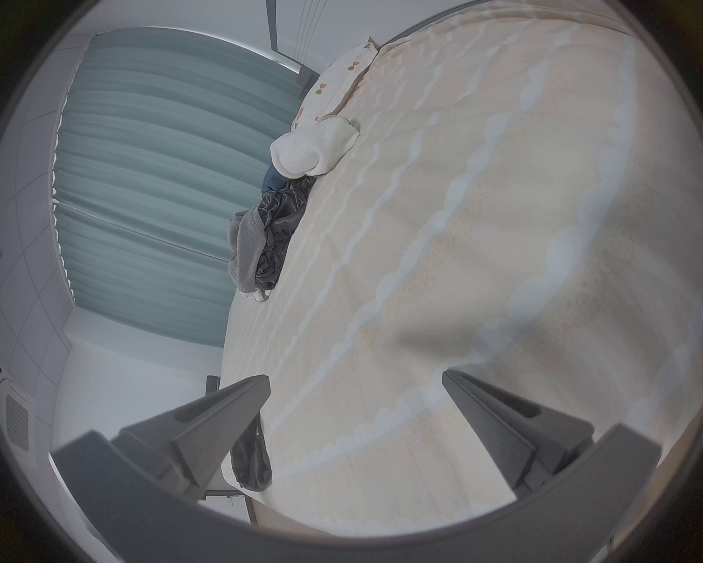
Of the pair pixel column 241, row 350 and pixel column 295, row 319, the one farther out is pixel column 241, row 350.
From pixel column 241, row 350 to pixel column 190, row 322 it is 222.4 centimetres.
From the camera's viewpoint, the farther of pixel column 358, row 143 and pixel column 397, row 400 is pixel column 358, row 143.
